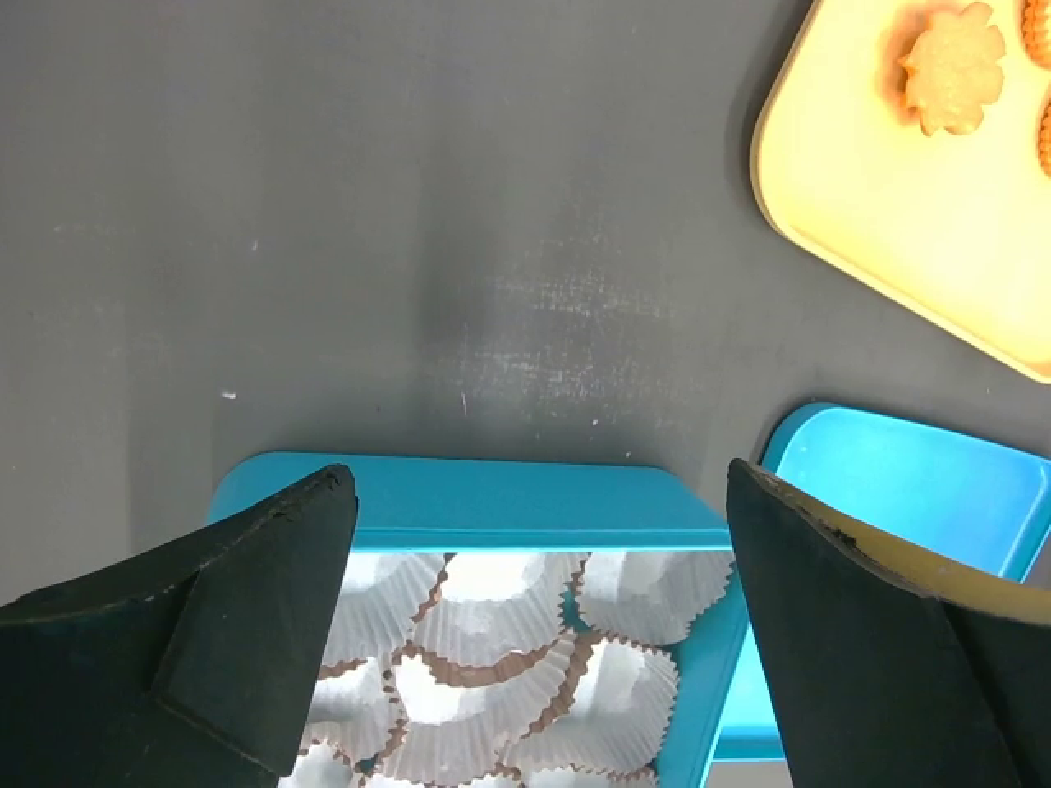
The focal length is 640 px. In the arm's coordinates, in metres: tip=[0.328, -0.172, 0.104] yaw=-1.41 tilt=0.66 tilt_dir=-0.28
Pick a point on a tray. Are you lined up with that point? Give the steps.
Tray: pixel (936, 220)
Spot straight below the gripper: (465, 386)
Offset right in the picture: about 0.196 m
Offset up in the picture: about 0.054 m
Picture right, in the arm's axes = (cos(yaw), sin(yaw)) = (cos(-1.41), sin(-1.41)) = (0.160, -0.987)
Picture up, in the arm's axes = (-sin(yaw), cos(yaw)) = (0.987, 0.160)
Move = offset right * picture right + offset up * picture up = 0.196 * (0.160, -0.987) + 0.054 * (0.987, 0.160) = (0.085, -0.185) m
Target = tip + move = (0.328, -0.172) + (0.085, -0.185) = (0.413, -0.357) m
Distance to move = sqrt(0.085^2 + (-0.185)^2) = 0.204 m
Lined up (within 0.02 m)? 0.204 >= 0.02, so no
